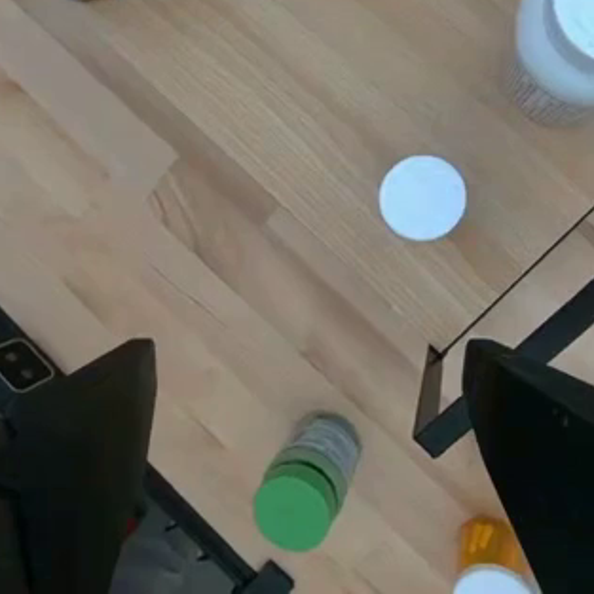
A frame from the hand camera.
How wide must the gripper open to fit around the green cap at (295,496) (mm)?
44 millimetres
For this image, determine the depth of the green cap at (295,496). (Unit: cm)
33.8 centimetres
